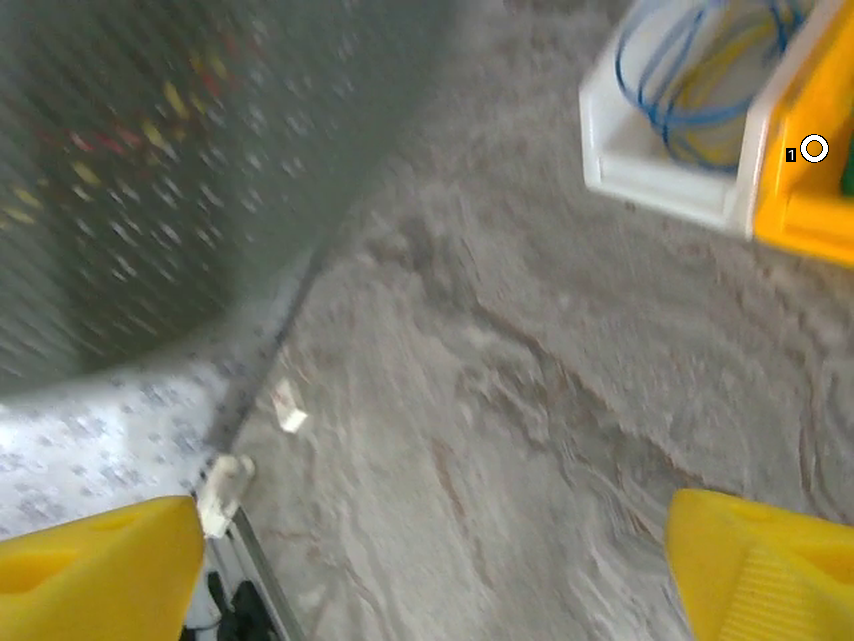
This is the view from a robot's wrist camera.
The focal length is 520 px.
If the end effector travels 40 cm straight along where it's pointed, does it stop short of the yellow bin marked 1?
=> No.
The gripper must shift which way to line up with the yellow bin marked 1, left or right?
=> right
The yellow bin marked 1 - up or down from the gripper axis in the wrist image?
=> up
